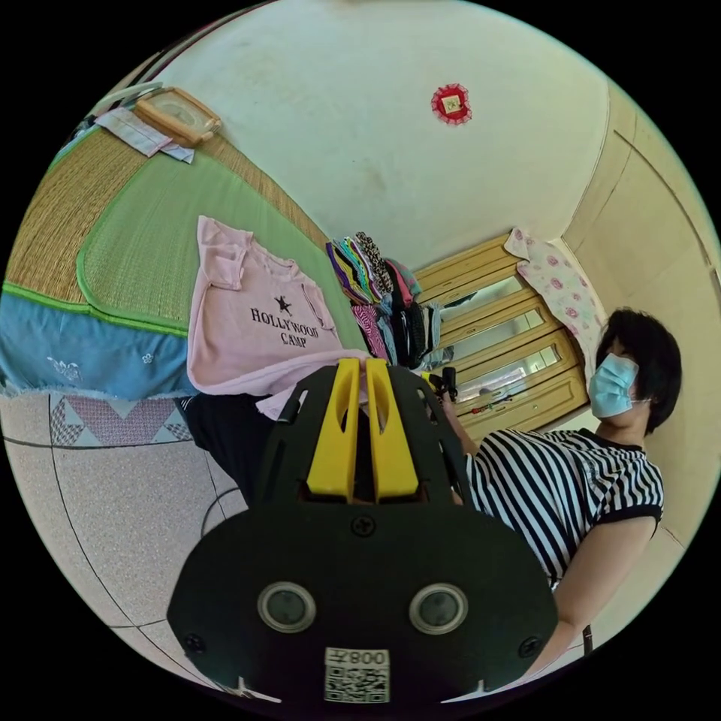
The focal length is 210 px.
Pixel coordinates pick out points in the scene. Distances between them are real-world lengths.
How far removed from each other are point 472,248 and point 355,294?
93.45 inches

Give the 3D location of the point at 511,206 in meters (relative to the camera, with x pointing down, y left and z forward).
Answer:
(-2.278, -2.107, 2.008)

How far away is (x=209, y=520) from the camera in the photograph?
0.816m

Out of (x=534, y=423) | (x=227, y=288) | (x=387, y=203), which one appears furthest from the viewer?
(x=534, y=423)

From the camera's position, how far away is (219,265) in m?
0.568

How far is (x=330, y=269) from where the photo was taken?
1723mm

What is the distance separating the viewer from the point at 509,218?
226.7 cm

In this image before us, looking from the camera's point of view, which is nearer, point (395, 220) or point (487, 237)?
point (395, 220)

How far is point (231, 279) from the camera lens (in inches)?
23.87

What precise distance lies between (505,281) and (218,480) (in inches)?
155.38

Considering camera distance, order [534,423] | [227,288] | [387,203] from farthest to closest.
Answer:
[534,423]
[387,203]
[227,288]

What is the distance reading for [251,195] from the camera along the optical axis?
0.887m

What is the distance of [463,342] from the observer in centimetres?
280.6

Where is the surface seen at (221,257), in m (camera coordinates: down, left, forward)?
(-0.384, 0.501, 0.581)

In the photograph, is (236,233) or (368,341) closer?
(236,233)

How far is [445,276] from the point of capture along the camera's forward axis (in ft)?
9.494

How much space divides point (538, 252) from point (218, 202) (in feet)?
12.773

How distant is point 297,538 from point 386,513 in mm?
26

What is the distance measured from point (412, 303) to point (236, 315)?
90.81 inches

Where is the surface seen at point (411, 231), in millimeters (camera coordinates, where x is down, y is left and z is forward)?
(-1710, -610, 2301)

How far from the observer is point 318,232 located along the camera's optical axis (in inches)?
69.84

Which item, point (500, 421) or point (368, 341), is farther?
point (500, 421)

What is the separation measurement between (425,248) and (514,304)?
1.526 meters
